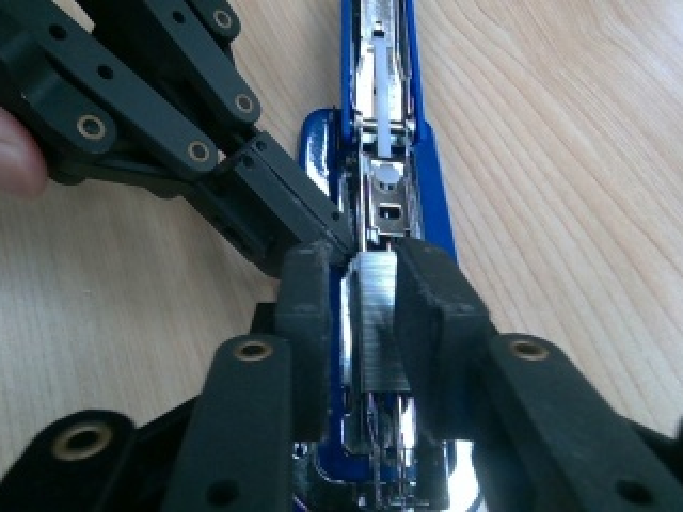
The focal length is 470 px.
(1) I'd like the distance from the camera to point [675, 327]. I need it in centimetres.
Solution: Maybe 16.0 centimetres.
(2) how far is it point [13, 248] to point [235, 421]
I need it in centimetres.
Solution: The distance is about 12.9 centimetres.
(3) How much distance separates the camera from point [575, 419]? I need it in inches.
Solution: Roughly 2.1 inches from the viewpoint.
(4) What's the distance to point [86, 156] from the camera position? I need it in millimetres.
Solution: Estimated at 86 millimetres.
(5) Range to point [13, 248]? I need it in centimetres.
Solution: 14.2 centimetres, roughly.
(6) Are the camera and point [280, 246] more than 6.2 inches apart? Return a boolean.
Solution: False
